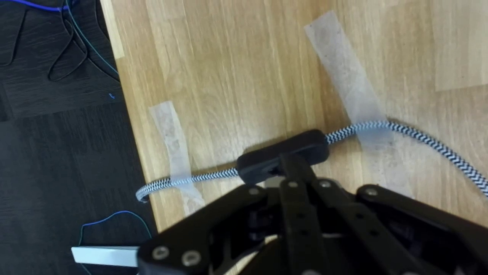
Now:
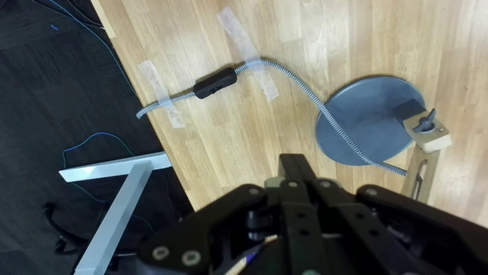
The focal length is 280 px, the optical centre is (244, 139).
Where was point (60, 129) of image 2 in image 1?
[87, 200]
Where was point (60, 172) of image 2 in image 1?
[72, 248]
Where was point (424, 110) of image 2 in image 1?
out of view
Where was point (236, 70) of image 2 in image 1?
[330, 136]
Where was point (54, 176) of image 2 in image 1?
[65, 252]
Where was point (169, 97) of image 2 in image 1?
[191, 172]
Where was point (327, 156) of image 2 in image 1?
out of view
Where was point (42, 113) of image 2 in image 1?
[75, 180]
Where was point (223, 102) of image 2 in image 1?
hidden
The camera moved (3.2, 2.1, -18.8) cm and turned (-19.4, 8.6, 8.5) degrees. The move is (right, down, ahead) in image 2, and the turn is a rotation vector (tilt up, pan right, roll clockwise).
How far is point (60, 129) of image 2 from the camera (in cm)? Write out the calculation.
Match in image 1: (87, 200)
Lens distortion: small
With the camera's turn undone = (87, 200) rotated by (19.4, -8.6, -8.5) degrees = (37, 133)
Shift in x = 37 - 60 = -23 px
Pixels from centre = 37 - 244 = -207 px
Depth = (focal length · move right - pixels from centre · move ahead) / shift = (280 · 3.2 - (-207) · (-18.8)) / (-23) = (896 - 3891.6) / (-23) = -2995.6 / (-23) = 130.2 cm
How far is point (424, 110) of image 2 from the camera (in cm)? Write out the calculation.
Match in image 1: out of view, so can't triangulate
Depth by eye ≈ 35.3 cm
